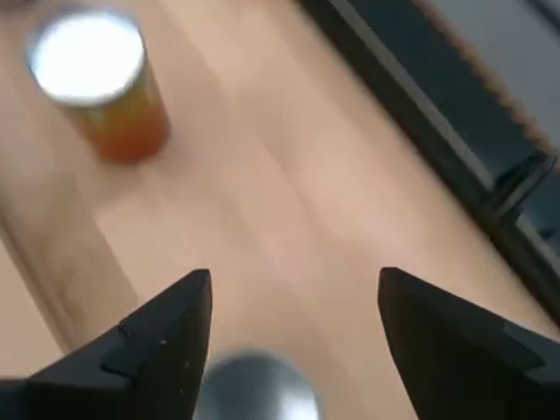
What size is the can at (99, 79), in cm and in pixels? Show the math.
Actual span ~ 10.4 cm
Edges: (66, 12), (139, 160)
Span in the image = sqrt((139 - 66)**2 + (160 - 12)**2) = 165 px
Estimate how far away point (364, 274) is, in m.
0.312
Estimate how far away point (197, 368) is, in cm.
9.0
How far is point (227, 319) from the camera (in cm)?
29.8
